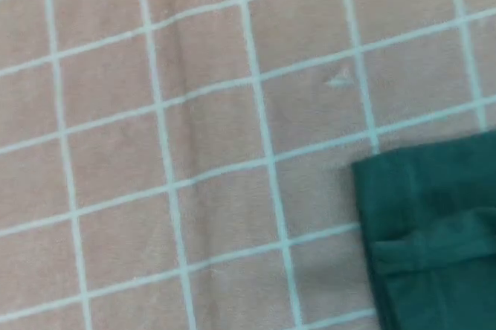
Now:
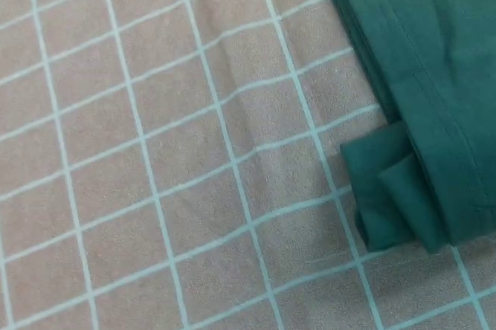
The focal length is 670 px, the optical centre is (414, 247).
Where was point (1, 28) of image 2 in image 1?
out of view
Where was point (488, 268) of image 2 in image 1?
out of view
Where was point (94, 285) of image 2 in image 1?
out of view
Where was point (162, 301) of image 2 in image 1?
out of view
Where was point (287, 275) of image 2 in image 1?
out of view
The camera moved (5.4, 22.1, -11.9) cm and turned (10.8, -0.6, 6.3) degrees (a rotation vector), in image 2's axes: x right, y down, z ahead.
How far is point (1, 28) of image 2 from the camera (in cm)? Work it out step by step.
In image 1: out of view, so can't triangulate
Depth by eye ≈ 43.3 cm
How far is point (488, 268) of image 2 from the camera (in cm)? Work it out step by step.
In image 1: out of view, so can't triangulate
Depth by eye ≈ 32.7 cm
